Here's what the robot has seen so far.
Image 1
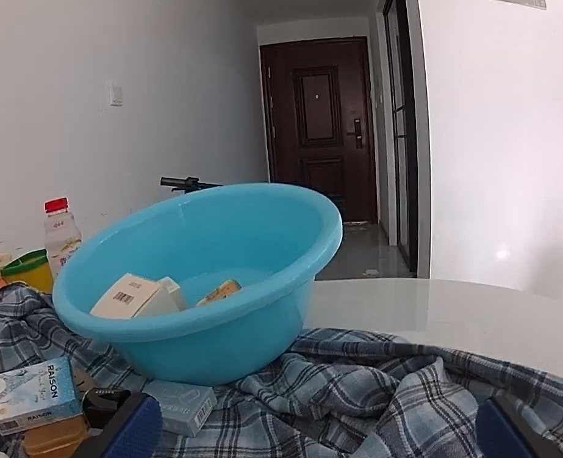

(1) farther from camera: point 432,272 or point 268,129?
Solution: Point 268,129.
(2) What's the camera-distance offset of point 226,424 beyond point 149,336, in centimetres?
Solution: 3.8 cm.
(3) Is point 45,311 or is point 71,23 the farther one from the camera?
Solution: Point 71,23.
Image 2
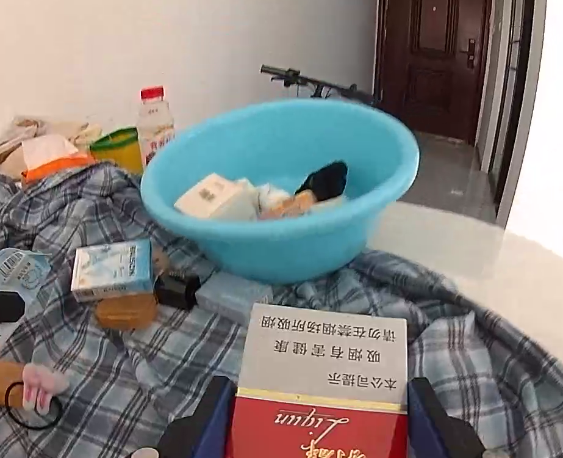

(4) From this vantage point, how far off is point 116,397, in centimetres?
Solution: 27.1 cm.
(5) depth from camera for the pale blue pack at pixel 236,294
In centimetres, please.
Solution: 36.2 cm.
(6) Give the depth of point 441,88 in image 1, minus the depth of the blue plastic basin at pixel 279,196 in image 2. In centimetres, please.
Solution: 95.1 cm.
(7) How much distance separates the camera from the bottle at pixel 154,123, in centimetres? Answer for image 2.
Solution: 58.6 cm.
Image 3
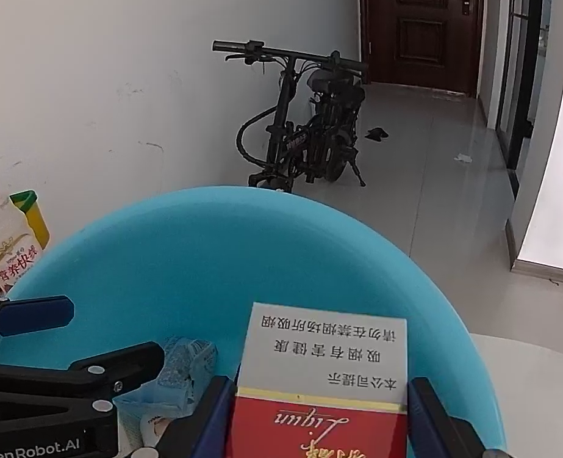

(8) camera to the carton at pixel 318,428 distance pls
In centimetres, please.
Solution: 9.6 cm.
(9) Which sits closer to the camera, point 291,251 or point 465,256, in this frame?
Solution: Point 291,251.
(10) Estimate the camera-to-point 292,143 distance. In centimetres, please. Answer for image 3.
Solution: 134.9 cm.
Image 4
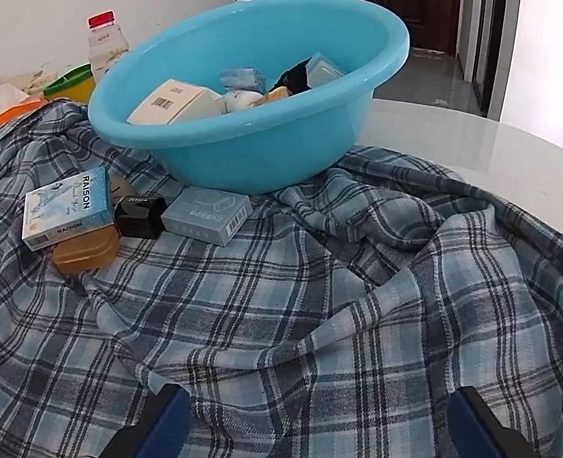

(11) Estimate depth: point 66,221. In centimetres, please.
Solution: 28.6 cm.
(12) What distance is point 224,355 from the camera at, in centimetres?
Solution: 20.7 cm.
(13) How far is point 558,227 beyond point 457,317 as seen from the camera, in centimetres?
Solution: 8.8 cm.
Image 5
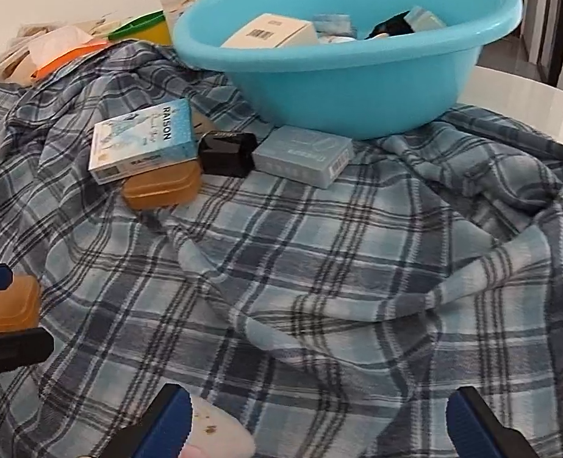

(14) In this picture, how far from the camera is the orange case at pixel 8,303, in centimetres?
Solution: 21.7 cm.
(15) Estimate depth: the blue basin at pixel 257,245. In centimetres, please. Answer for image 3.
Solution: 21.0 cm.
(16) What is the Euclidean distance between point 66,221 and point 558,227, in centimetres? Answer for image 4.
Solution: 45.0 cm.
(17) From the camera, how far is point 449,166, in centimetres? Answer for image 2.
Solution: 313.2 cm.
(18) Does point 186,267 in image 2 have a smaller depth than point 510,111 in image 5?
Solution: No.
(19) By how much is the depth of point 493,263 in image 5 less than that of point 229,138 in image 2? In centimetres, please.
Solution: 34.8 cm.
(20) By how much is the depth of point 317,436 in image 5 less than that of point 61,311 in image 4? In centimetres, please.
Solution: 12.0 cm.
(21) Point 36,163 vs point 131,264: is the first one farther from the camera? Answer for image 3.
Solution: Yes.
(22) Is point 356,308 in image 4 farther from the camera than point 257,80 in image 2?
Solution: No.
